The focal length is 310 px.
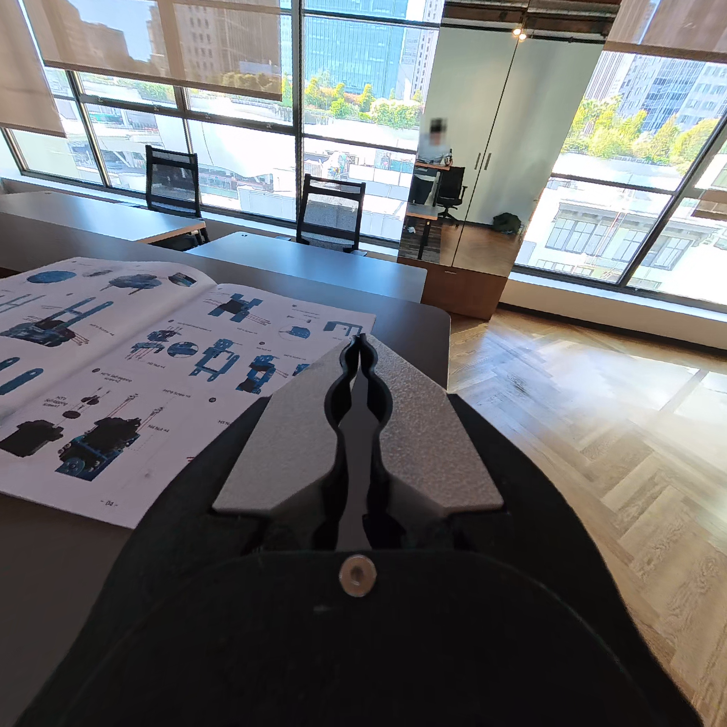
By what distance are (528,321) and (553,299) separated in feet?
0.99

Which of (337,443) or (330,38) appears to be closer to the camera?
(337,443)

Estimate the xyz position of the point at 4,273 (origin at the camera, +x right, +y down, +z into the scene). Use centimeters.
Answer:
(-42.6, -10.7, 36.2)

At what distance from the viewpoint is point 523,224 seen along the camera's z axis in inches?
91.67

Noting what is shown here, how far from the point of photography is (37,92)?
3181 millimetres

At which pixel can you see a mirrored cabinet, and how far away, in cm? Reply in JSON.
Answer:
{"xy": [472, 157], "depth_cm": 218.6}

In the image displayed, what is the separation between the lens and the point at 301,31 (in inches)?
99.02

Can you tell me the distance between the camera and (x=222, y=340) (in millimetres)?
294

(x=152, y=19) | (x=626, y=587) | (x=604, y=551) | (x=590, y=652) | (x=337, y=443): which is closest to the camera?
(x=590, y=652)

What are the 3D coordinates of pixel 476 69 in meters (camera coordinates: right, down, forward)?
(0.718, -1.861, 1.931)

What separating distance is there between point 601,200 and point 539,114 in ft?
3.98

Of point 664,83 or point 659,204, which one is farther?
point 659,204

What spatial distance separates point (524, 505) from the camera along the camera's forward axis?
6.5 cm

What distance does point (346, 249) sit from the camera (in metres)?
2.19

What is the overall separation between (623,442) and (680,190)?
2302 mm

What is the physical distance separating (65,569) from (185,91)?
4217mm

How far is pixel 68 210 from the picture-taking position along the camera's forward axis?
1818 mm

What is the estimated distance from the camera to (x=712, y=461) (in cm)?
172.4

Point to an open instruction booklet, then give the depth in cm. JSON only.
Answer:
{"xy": [138, 373], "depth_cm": 24.2}
